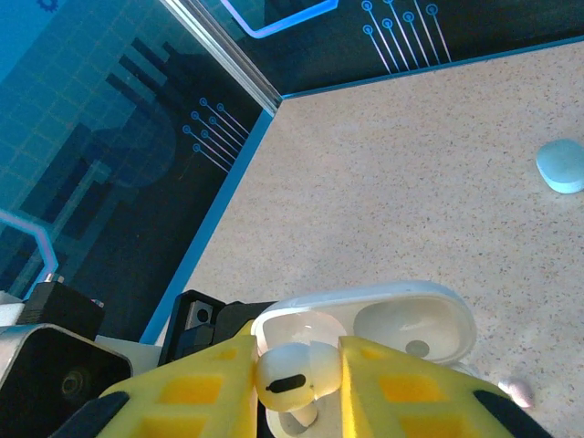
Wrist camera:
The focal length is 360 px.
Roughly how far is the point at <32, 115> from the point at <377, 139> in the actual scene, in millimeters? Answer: ~558 mm
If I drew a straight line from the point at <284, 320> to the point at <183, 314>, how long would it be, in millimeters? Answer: ~75 mm
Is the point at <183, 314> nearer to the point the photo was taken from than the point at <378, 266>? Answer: yes
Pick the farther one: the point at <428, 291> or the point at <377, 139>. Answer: the point at <377, 139>
